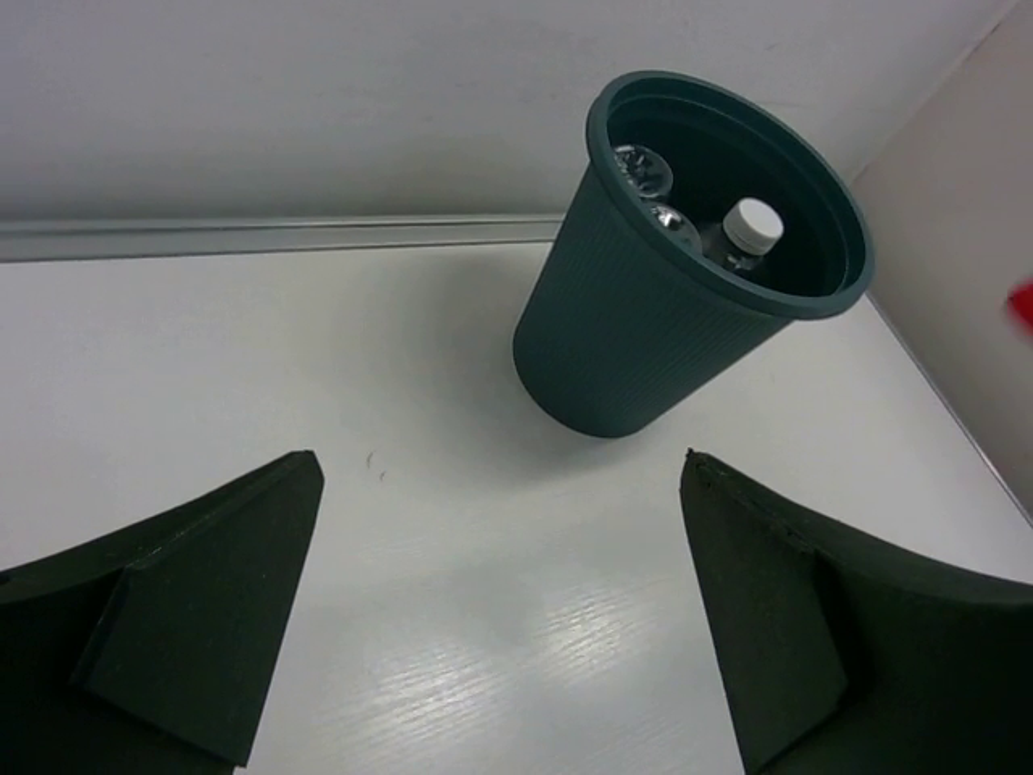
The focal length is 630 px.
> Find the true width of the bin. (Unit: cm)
20 cm
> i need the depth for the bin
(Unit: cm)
46 cm
